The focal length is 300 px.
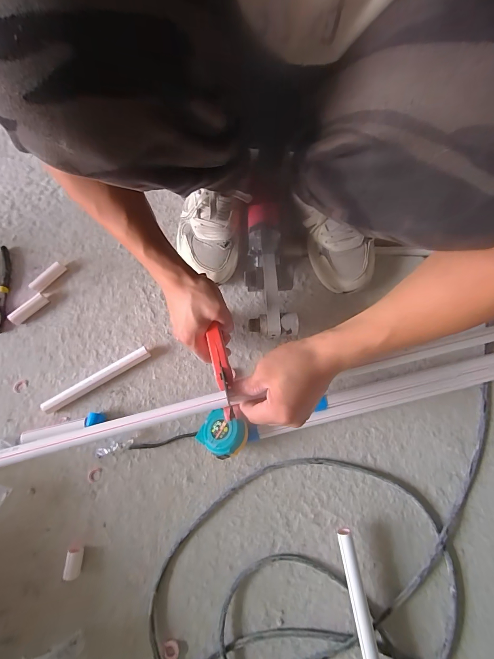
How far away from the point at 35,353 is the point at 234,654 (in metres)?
0.524

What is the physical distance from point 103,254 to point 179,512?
45.2 centimetres

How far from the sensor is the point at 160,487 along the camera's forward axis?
45.5cm

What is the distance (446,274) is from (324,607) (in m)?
0.459

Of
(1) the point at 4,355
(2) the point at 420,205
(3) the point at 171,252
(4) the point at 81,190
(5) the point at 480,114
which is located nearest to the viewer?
(5) the point at 480,114

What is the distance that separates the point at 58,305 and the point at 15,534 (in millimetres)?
347

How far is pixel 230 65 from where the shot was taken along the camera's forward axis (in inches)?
7.27

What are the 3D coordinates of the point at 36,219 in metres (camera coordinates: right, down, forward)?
(-0.401, -0.209, 0.578)

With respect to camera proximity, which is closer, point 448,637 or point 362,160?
point 362,160

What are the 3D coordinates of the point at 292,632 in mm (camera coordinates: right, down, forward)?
(60, 406, 408)

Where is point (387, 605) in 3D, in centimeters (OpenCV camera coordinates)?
(19.2, 37.7, 41.5)

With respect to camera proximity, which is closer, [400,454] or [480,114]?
[480,114]

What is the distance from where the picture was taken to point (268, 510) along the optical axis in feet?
1.478

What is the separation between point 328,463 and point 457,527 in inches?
8.02

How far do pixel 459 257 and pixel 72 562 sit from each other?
59.3cm

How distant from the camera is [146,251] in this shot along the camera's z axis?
1.241 feet

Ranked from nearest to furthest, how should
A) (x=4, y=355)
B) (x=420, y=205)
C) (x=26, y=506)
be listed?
1. (x=420, y=205)
2. (x=26, y=506)
3. (x=4, y=355)

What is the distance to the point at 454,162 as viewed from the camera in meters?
0.135

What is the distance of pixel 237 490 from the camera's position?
17.92 inches

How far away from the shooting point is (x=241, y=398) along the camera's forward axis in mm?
371

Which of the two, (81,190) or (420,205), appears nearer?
(420,205)

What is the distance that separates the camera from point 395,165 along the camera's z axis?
0.162m

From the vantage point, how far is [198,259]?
50.9 centimetres
